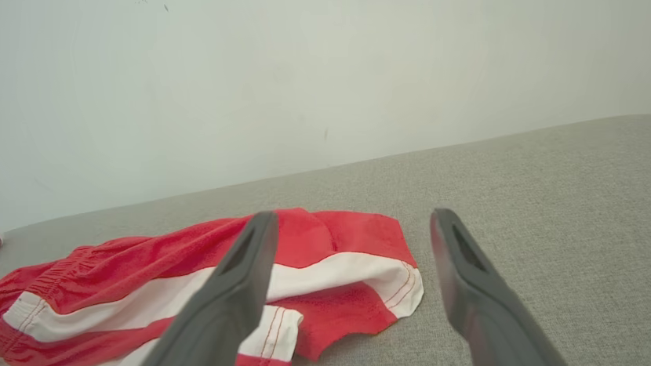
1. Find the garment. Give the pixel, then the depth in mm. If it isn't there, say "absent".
<125, 283>, 292 mm
